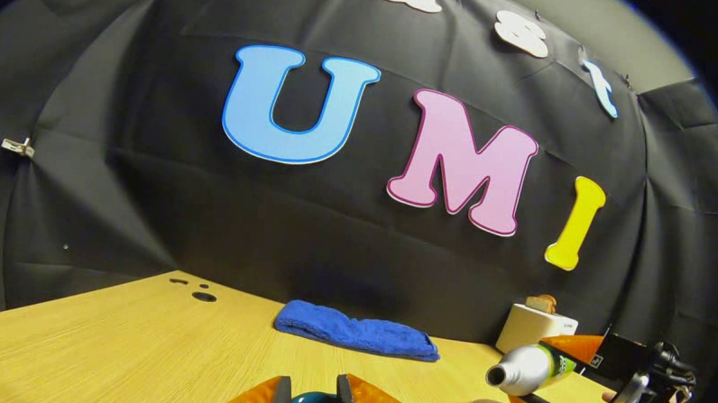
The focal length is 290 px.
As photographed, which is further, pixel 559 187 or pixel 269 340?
pixel 559 187

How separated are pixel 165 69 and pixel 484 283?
1.071 m

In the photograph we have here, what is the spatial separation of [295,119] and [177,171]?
31.4cm

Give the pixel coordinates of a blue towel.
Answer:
(357, 332)

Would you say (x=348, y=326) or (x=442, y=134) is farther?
(x=442, y=134)

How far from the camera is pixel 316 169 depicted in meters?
0.662

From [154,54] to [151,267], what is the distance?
0.678 metres

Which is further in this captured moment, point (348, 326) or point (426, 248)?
point (426, 248)

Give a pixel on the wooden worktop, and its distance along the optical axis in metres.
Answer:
(99,357), 0.169 metres

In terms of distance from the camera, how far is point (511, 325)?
725 millimetres

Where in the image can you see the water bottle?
(525, 368)

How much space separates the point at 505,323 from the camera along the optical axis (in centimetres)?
74.1

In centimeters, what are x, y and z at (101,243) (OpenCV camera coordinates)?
(-63.4, 8.8, 50.9)

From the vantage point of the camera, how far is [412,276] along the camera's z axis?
70.5 cm

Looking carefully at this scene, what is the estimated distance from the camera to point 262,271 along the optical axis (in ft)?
2.228

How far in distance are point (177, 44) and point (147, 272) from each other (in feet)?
2.368

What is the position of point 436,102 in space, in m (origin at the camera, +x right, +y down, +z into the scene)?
(0.201, -0.294, 0.695)

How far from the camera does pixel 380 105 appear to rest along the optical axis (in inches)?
26.84

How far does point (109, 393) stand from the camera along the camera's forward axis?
126mm

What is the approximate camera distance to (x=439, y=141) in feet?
2.283
